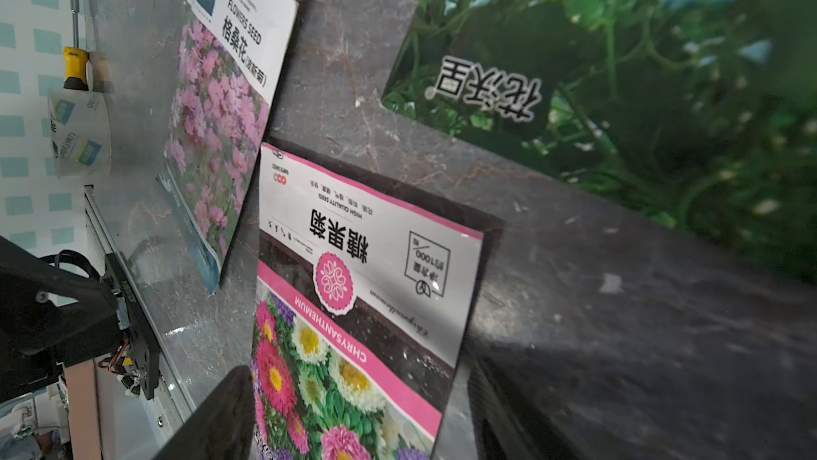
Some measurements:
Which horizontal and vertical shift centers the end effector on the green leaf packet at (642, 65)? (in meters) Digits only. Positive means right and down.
(0.055, -0.080)

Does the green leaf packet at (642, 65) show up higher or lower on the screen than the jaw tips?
higher

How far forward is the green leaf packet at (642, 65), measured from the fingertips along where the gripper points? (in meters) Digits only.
0.008

